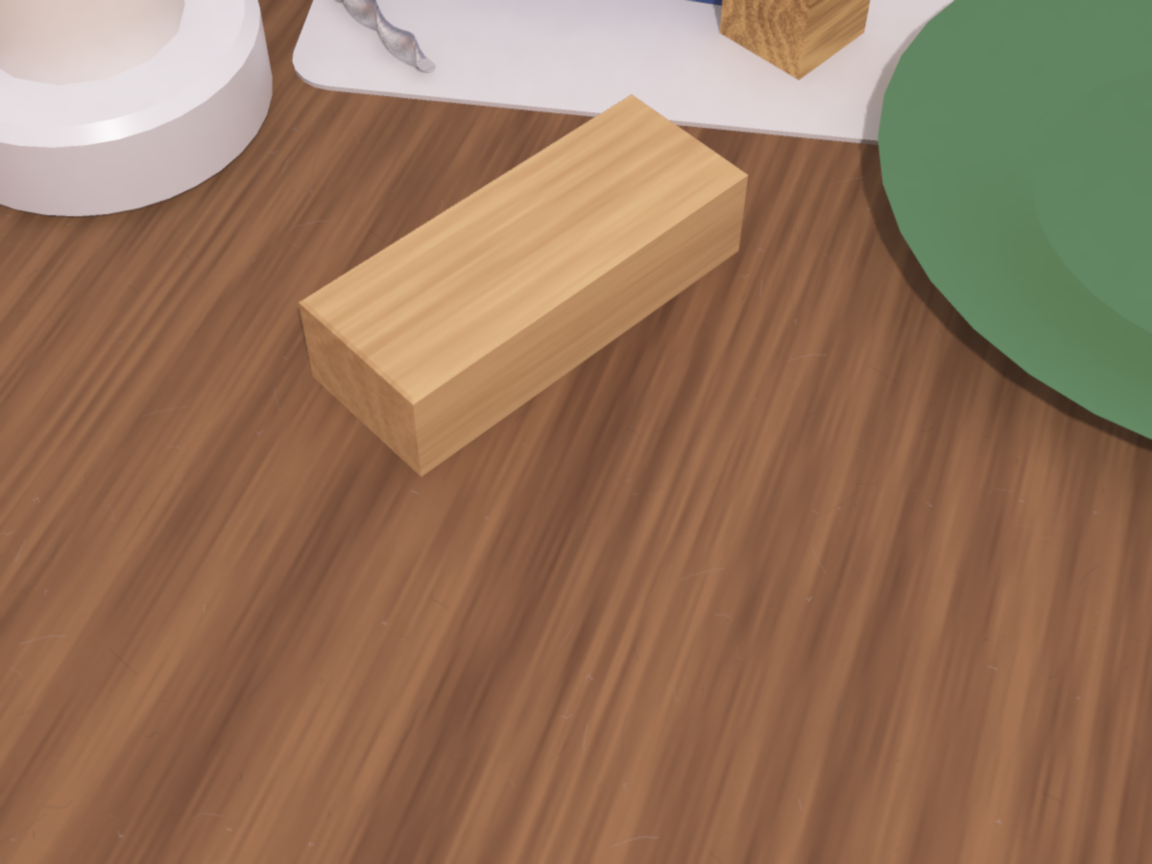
How much jaw opening does the block at (x=522, y=280) require?
A. 0.055 metres
B. 0.019 metres
C. 0.032 metres
D. 0.094 metres
A
How far is the block at (x=522, y=280) from where the picture was taken?
A. 0.420 metres
B. 0.785 metres
A
How long is the block at (x=522, y=280) physically?
A. 0.060 metres
B. 0.125 metres
B
